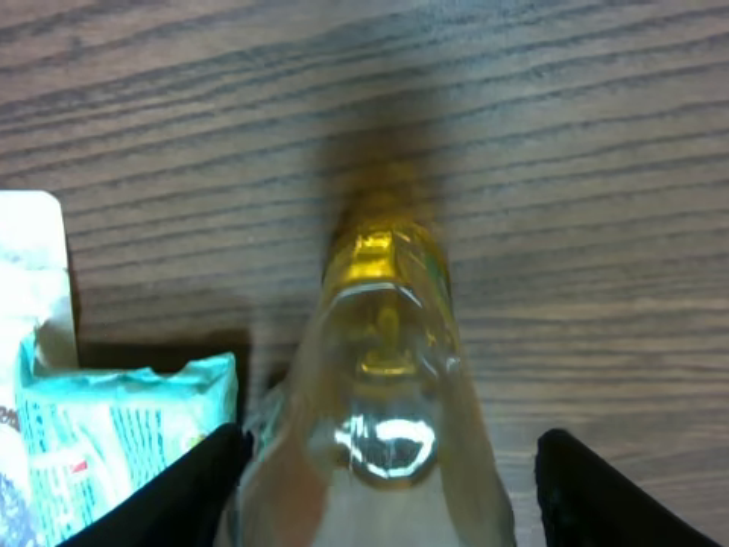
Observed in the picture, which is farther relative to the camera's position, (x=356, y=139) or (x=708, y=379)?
(x=708, y=379)

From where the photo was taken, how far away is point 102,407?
173 millimetres

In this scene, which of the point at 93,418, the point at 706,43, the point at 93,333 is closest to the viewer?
the point at 706,43

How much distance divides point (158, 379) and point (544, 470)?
0.436 ft

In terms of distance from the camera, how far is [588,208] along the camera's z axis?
17.0 centimetres

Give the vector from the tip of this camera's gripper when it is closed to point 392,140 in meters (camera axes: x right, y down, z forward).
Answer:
(0.002, -0.080, 0.072)

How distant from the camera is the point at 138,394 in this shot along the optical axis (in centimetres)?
17.1

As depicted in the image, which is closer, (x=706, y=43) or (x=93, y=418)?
(x=706, y=43)

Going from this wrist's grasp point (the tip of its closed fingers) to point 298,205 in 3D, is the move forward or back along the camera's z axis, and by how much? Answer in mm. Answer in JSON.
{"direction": "forward", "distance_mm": 82}

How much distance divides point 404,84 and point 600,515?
13.6 centimetres

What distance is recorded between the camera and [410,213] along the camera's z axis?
0.175 metres

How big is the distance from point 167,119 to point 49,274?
0.072m

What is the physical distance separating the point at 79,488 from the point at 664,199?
237 millimetres

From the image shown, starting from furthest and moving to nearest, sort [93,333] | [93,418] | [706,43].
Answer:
[93,333], [93,418], [706,43]

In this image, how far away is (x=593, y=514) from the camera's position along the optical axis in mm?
67

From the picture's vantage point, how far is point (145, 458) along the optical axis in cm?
18.3

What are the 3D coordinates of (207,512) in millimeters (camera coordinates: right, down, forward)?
(-22, 33, 71)

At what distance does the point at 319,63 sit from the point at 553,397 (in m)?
0.155

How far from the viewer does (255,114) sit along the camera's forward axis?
167mm

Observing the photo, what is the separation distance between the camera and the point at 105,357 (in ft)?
0.663

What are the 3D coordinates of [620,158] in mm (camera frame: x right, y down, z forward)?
(89, -40, 163)

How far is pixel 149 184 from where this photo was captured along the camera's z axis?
0.582ft

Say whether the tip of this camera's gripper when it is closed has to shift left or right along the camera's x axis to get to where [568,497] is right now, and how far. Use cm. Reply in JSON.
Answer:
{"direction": "right", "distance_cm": 2.5}

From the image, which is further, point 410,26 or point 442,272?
point 442,272

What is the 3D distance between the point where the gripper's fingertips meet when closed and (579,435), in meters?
0.140

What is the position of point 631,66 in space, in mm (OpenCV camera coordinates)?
(87, -68, 153)

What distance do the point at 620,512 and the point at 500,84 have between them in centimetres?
13.5
